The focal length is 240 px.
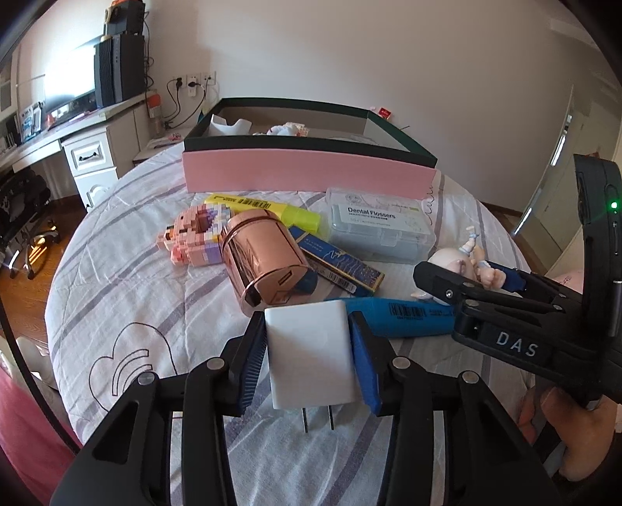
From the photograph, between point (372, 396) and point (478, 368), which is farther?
point (478, 368)

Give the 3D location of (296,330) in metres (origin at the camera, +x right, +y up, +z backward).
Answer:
(-0.004, -0.031, -0.098)

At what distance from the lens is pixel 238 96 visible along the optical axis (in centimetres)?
109.8

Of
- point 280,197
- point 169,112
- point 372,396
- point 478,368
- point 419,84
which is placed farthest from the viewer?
point 419,84

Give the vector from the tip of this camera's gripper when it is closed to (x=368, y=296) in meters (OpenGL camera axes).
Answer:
(0.042, 0.008, -0.023)

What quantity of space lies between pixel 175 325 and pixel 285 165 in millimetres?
174

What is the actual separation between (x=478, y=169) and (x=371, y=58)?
141.6cm

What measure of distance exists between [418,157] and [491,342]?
222 mm

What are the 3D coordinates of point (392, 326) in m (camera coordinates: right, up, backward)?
(0.052, -0.042, -0.133)

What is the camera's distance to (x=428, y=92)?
3.860ft

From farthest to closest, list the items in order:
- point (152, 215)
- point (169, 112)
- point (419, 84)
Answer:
point (419, 84) > point (169, 112) > point (152, 215)

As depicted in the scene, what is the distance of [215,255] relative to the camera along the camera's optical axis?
155mm

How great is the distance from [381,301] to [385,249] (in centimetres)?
5.0

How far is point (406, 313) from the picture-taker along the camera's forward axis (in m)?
0.138

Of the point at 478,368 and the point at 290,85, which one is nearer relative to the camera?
the point at 478,368

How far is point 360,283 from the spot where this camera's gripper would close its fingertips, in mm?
46

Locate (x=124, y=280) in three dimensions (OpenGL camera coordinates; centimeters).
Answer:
(-12.9, -1.7, -13.5)

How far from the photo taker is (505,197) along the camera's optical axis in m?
1.941

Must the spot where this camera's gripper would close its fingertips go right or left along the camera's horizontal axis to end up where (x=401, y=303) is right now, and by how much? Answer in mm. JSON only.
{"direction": "right", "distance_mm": 62}

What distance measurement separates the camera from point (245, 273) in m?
0.122

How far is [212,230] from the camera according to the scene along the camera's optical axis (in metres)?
0.157

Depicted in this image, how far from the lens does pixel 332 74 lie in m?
1.085

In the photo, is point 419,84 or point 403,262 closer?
point 403,262

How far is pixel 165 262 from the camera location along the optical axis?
0.153 m

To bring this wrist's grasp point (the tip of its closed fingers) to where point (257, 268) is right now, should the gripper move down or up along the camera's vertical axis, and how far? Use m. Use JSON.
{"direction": "up", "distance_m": 0.029}

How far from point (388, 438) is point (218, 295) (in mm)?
131

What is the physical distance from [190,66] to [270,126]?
111.1 centimetres
